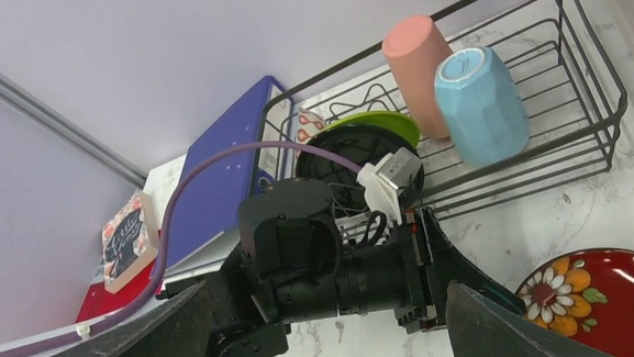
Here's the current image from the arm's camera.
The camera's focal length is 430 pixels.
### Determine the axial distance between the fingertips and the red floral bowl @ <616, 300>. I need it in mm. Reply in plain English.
Projected onto the approach axis, the distance from the fingertips to the red floral bowl @ <616, 300> comes to 110 millimetres.

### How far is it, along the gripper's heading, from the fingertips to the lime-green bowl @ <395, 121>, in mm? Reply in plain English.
The forward distance from the fingertips along the approach axis to the lime-green bowl @ <395, 121> is 331 millimetres.

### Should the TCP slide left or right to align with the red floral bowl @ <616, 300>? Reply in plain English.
With the gripper as reference, the red floral bowl @ <616, 300> sits to the right.

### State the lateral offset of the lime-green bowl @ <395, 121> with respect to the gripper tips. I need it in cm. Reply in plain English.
The left/right displacement of the lime-green bowl @ <395, 121> relative to the tool tip is 7.4 centimetres right.

